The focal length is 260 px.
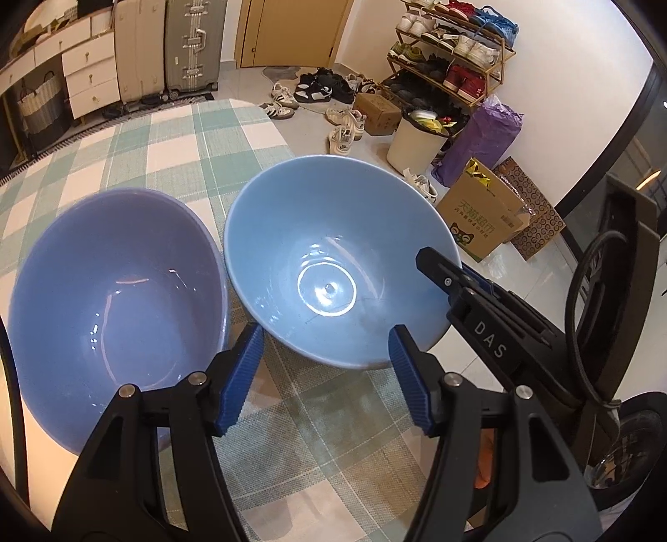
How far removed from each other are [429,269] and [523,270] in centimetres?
178.5

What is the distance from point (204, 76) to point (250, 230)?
2.108 meters

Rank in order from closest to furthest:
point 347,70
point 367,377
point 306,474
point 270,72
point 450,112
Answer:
point 306,474 < point 367,377 < point 450,112 < point 270,72 < point 347,70

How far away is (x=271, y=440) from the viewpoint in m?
0.187

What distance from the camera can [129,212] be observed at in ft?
0.590

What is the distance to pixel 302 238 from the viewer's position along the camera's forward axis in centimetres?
25.6

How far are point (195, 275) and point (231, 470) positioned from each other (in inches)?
7.19

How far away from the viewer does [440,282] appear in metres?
0.183

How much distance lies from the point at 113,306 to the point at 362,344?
0.253m

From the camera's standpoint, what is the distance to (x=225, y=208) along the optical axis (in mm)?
311

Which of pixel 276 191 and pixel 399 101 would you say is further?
pixel 399 101

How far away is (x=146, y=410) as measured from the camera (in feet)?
0.203

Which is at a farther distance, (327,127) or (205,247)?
(327,127)

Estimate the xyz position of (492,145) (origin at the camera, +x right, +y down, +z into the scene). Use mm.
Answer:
(1092, -766, 1298)

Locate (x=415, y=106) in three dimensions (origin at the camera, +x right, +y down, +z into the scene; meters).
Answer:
(0.661, -1.157, 1.578)

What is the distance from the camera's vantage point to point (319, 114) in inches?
63.60

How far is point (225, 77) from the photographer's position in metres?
1.809

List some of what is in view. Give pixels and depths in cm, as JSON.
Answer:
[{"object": "green-and-white checked counter", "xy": [188, 138], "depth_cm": 36.9}, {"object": "glossy periwinkle ceramic bowl", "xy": [117, 317], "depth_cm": 19.3}, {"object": "glossy light blue ceramic bowl", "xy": [334, 267], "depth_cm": 25.8}]
